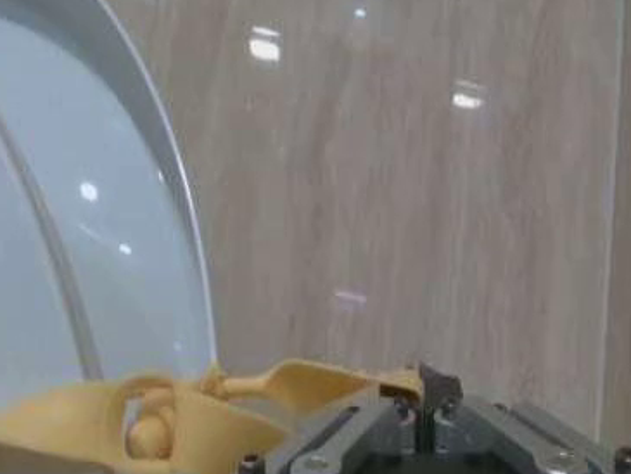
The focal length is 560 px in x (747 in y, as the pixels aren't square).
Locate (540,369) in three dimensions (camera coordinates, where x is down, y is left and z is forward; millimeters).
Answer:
(95, -216, 518)

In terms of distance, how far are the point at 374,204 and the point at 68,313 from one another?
0.395 m

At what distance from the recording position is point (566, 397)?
51.7cm

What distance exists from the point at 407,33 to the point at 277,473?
49.1cm

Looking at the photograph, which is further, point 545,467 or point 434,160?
point 434,160

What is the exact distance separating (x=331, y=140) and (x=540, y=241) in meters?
0.219

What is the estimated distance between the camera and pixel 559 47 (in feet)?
1.856

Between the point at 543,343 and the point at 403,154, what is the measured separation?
0.637 feet

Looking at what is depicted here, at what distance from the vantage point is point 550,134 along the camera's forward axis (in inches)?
21.44

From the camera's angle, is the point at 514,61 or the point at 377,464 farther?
the point at 514,61

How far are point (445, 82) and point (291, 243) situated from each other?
19.7 centimetres

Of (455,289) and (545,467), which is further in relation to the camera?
(455,289)

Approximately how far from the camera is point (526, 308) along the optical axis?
52.3 centimetres

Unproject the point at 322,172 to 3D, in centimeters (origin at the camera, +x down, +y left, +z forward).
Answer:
(-4.8, -0.8, 55.3)

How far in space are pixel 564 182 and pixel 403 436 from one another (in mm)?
457

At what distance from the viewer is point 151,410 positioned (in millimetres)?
167

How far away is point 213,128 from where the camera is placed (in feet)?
1.833

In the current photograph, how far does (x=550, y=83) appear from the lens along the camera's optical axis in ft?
1.826

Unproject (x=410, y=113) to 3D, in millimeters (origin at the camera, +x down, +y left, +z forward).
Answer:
(-93, -95, 551)

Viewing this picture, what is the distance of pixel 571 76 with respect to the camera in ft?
1.824

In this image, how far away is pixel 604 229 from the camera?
0.540 meters
